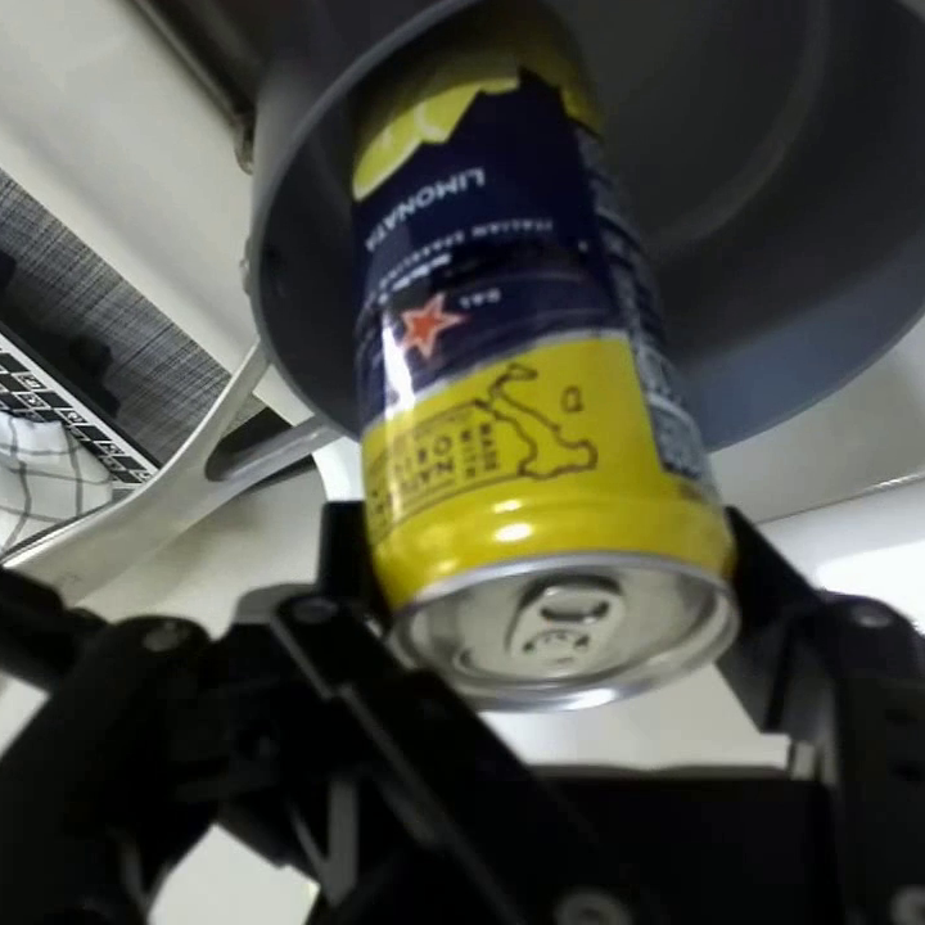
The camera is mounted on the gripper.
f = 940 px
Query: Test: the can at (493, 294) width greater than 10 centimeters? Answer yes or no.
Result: no
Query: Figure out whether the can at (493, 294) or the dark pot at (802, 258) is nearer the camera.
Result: the can
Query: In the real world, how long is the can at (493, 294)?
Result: 11.9 centimeters
